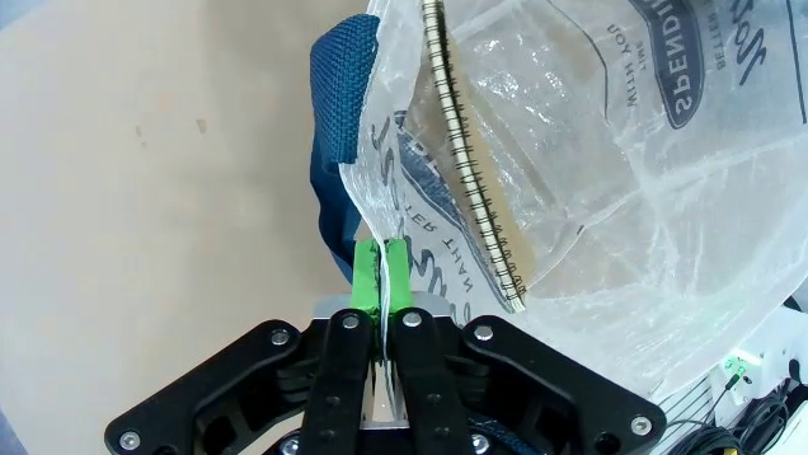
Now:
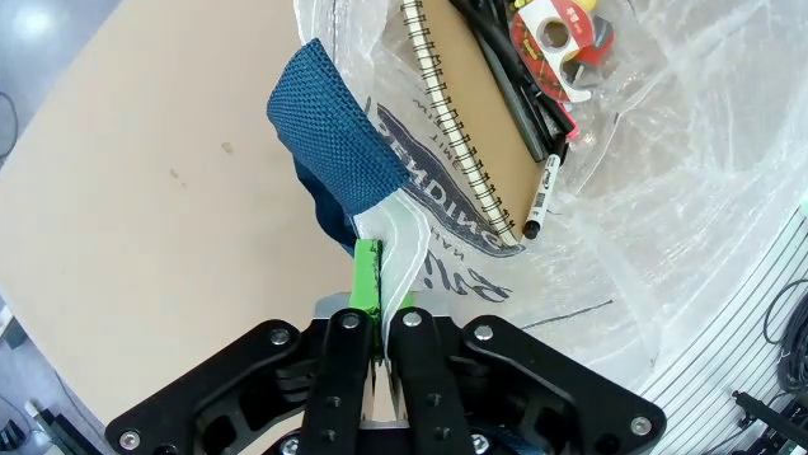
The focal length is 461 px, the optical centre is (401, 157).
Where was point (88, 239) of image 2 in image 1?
[26, 164]
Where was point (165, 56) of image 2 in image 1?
[174, 14]
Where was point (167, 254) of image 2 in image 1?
[101, 209]
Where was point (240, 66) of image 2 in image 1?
[243, 52]
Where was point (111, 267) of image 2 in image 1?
[39, 201]
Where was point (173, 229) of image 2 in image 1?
[117, 186]
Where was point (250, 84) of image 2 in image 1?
[247, 73]
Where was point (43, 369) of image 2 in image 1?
out of view
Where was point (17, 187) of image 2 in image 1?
out of view
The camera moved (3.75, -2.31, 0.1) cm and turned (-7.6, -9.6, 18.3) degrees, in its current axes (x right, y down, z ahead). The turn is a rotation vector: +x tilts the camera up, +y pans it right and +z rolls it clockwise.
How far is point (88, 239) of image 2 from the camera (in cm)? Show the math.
Match in image 1: (26, 164)
Lens distortion: too large to triangulate
Depth ~ 39.1 cm
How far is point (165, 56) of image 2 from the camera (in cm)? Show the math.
Match in image 1: (174, 14)
Lens distortion: too large to triangulate
Depth ~ 38.3 cm
